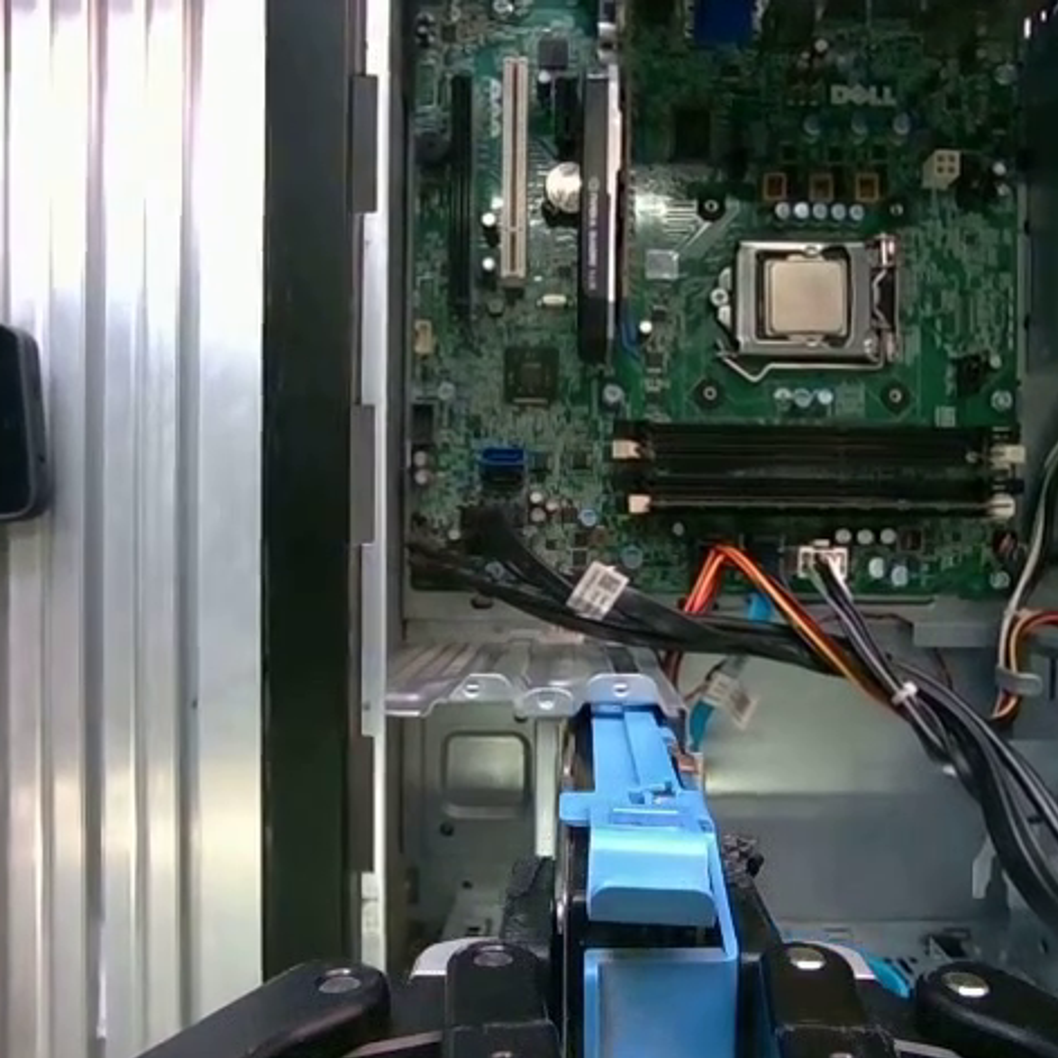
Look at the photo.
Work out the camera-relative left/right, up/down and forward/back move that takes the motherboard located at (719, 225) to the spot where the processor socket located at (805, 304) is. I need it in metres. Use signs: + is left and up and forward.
[-0.033, -0.033, -0.004]
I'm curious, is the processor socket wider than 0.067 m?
no
